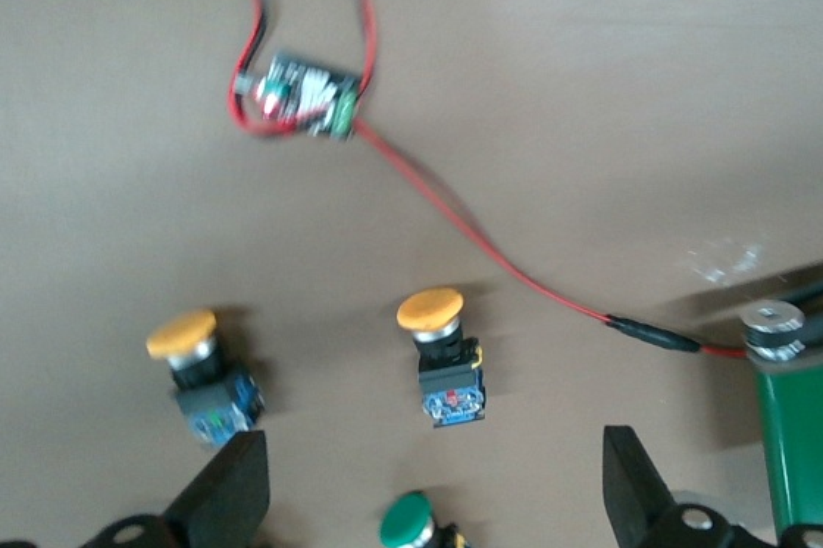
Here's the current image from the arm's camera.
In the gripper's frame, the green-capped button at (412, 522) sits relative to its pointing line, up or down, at 5.8 inches down.
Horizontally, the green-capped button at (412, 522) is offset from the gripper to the left.
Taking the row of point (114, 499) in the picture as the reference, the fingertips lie above it.
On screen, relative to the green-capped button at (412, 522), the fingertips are higher.
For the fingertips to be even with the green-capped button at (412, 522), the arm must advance 7.5 inches.
